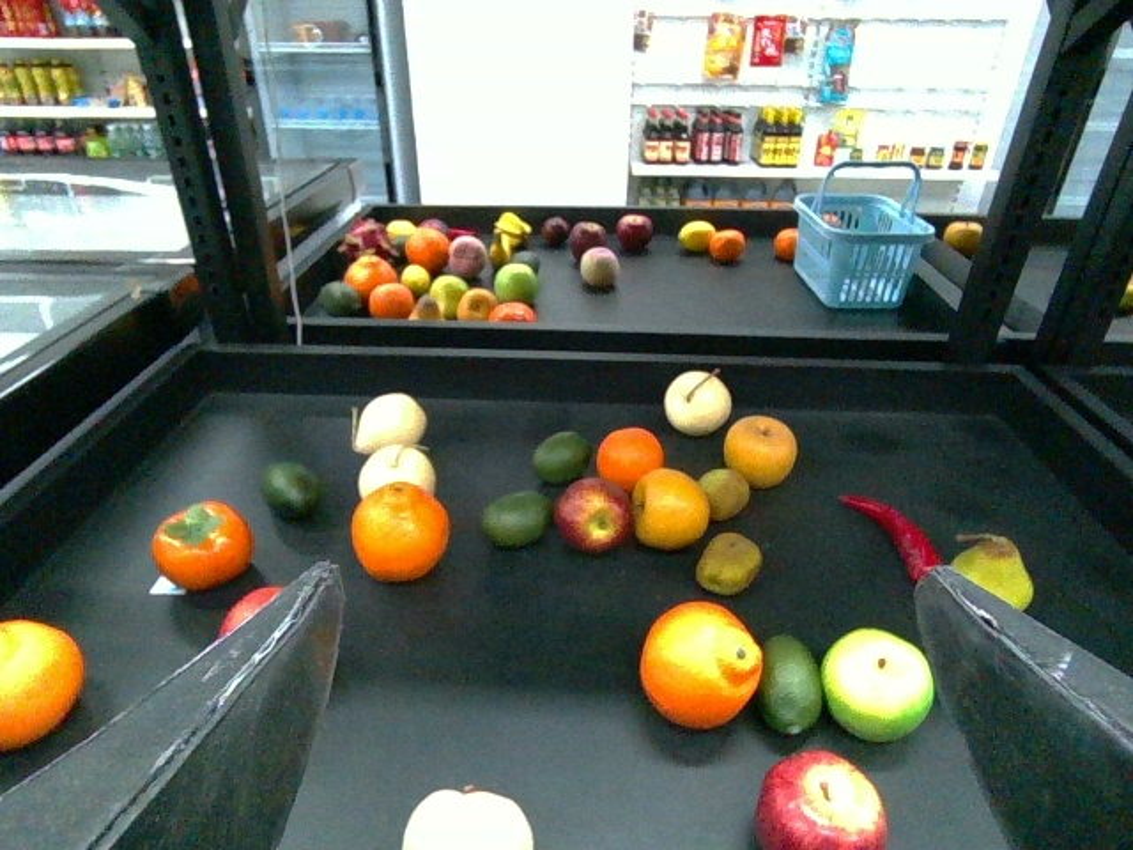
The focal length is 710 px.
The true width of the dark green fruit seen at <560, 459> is 69 millimeters.
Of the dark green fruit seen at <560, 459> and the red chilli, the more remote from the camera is the dark green fruit.
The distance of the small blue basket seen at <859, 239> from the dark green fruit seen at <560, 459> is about 831 millimeters.
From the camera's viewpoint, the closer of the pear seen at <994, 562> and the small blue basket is the pear.
